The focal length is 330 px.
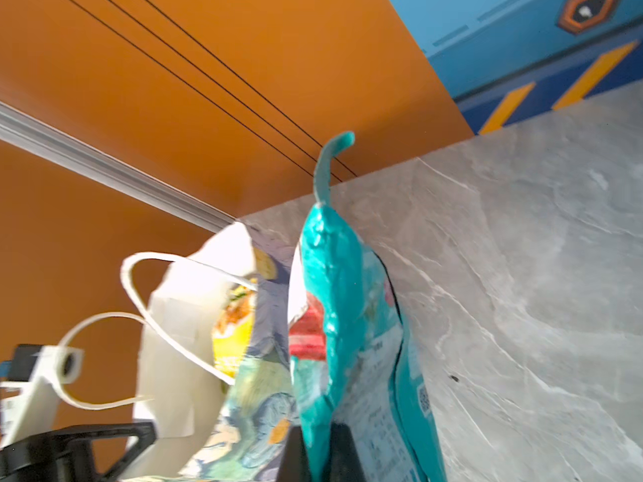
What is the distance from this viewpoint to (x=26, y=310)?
578 mm

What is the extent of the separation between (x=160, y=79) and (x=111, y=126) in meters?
0.18

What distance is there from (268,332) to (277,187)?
481mm

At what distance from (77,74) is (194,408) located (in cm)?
46.1

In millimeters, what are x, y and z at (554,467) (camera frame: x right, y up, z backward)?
(207, -188, -291)

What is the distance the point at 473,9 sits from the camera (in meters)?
0.32

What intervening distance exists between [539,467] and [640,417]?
0.09 meters

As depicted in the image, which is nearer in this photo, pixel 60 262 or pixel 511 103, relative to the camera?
pixel 511 103

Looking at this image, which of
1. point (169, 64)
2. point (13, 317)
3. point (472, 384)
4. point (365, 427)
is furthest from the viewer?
point (13, 317)

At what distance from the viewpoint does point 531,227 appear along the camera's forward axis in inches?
14.78

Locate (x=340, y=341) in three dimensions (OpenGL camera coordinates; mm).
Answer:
(4, -22, -79)

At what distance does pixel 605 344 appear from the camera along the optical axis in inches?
11.67

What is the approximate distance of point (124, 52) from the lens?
0.43 metres

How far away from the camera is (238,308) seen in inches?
12.73

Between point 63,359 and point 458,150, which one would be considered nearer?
point 63,359

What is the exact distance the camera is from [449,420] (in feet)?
1.19

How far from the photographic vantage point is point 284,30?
0.37 m

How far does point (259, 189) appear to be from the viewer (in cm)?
70.9

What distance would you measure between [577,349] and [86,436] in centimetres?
45.1

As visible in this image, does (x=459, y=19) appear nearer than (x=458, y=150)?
Yes

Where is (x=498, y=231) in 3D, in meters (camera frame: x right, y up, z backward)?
(0.210, 0.010, -0.399)

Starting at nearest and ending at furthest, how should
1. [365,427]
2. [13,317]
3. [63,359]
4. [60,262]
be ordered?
1. [365,427]
2. [63,359]
3. [13,317]
4. [60,262]

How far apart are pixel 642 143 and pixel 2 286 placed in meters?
0.90
